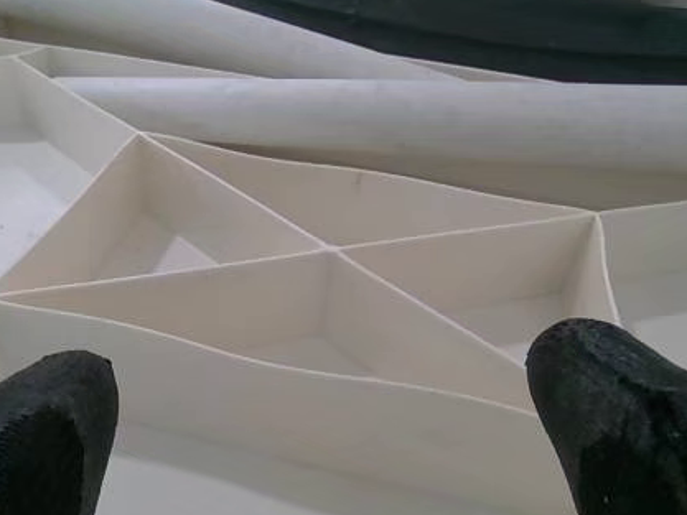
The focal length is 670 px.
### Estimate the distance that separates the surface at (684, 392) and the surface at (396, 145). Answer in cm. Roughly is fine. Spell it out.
twenty-two centimetres

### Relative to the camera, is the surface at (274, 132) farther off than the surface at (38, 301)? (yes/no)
yes

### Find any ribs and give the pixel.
(322, 247)

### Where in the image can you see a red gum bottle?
red gum bottle not visible

